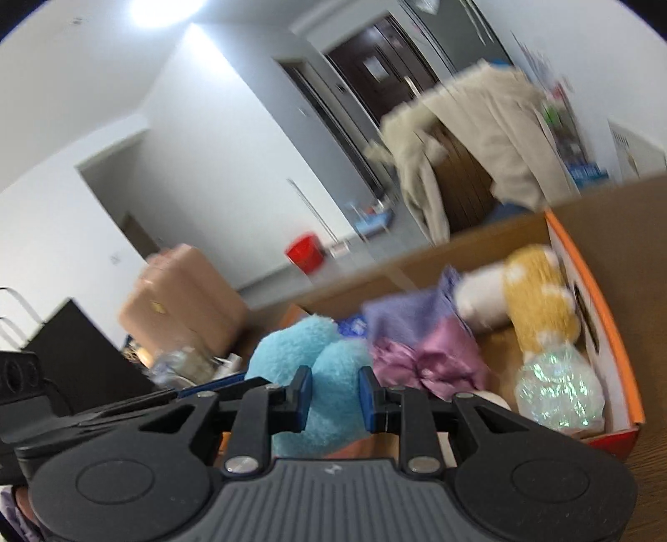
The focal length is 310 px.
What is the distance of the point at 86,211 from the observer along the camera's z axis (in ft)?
6.739

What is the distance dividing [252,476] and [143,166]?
411.9 cm

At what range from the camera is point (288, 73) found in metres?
2.738

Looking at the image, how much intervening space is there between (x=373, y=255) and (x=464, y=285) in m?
2.225

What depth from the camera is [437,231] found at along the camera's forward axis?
91.4cm

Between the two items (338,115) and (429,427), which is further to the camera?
(338,115)

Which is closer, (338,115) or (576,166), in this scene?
(576,166)

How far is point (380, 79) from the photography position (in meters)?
3.489

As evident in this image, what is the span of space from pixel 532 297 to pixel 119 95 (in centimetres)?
349.8

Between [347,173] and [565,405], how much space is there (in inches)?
127.83

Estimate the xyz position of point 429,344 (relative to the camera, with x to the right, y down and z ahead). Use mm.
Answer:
(74, 34, 234)

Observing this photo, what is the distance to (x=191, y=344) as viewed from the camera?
0.559 m

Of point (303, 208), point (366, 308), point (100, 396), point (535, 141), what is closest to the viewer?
point (366, 308)

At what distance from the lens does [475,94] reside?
0.649m

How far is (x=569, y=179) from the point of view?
0.653 metres

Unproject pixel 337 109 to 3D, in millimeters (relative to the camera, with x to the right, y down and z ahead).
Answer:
(22, -2400, 3358)

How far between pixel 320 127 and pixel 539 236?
125.03 inches

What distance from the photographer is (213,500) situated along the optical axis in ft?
0.146

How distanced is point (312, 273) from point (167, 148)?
217.2cm

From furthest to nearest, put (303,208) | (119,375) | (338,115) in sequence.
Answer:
(338,115), (303,208), (119,375)

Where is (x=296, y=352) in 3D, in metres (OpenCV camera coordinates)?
(-0.020, 0.026, 0.155)

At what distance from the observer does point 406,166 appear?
0.848 meters

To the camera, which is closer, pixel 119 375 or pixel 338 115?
pixel 119 375
